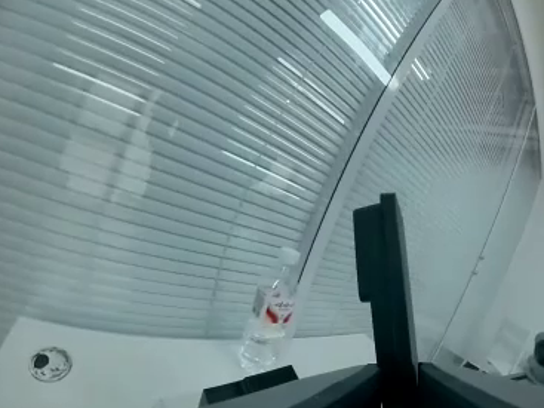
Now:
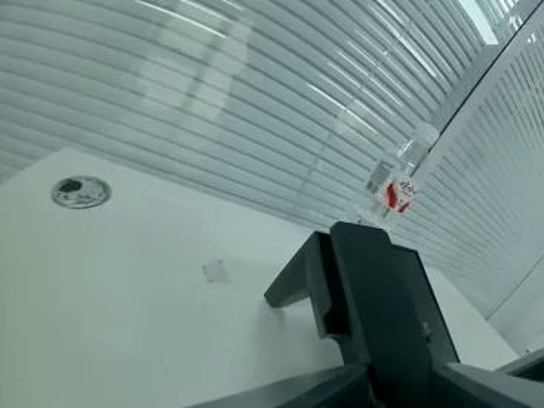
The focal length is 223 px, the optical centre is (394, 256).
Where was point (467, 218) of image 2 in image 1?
hidden
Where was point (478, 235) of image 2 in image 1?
hidden
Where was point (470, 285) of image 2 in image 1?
hidden
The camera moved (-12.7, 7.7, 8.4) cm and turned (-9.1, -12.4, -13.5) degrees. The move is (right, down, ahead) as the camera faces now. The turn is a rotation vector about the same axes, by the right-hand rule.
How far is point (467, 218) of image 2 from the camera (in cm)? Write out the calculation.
In image 1: hidden, so can't triangulate
Estimated depth ≈ 63.1 cm
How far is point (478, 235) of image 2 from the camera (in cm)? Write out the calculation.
In image 1: hidden, so can't triangulate
Estimated depth ≈ 70.8 cm
